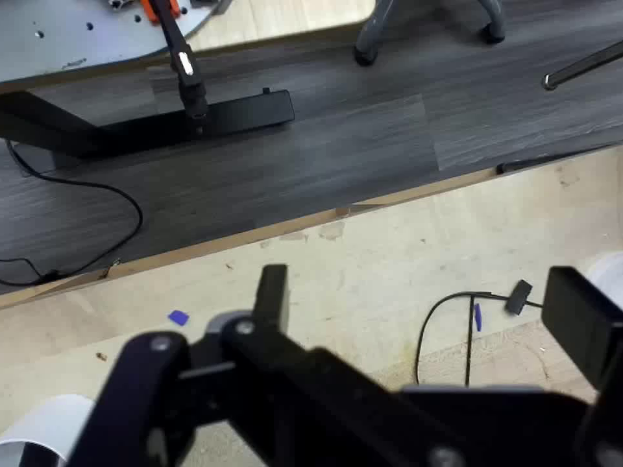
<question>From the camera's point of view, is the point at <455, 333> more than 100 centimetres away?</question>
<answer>No.</answer>
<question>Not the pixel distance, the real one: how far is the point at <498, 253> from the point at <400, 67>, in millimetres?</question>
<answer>1045 millimetres.</answer>
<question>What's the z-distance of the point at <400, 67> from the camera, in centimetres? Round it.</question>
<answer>134 centimetres.</answer>
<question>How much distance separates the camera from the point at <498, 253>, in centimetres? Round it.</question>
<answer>42 centimetres.</answer>
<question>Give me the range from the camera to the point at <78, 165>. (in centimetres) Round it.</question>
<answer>122 centimetres.</answer>
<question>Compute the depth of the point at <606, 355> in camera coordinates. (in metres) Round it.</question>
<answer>0.12 metres.</answer>
